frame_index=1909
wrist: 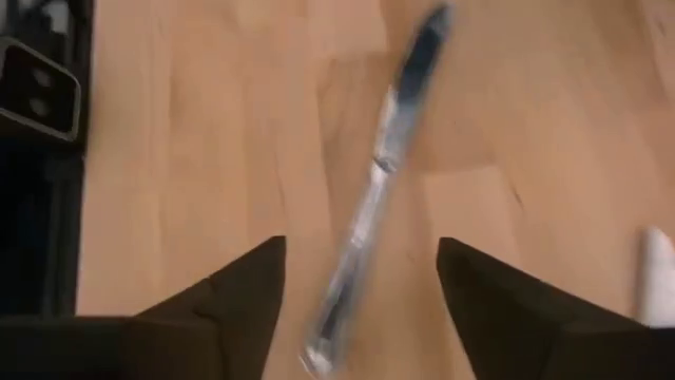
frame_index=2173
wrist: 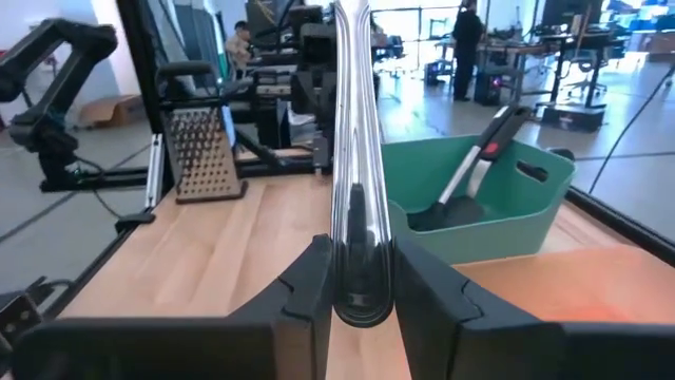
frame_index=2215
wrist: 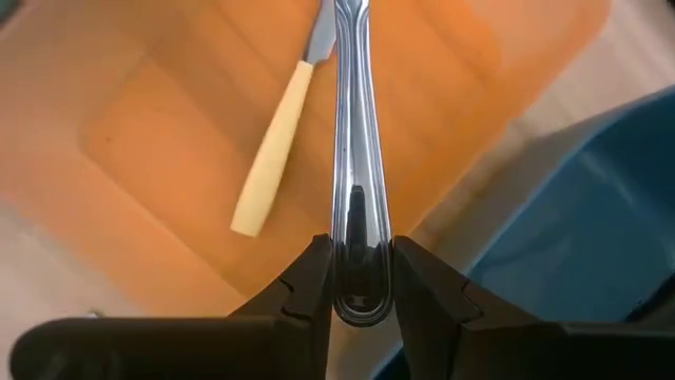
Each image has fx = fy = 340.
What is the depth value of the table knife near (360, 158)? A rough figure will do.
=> About 11 centimetres
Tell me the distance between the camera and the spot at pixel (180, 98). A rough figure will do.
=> About 21 centimetres
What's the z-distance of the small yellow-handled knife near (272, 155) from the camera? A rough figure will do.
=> About 21 centimetres
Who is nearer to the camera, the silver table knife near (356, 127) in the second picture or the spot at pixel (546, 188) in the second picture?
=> The silver table knife near (356, 127) in the second picture
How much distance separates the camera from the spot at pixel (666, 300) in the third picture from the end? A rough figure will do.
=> About 16 centimetres
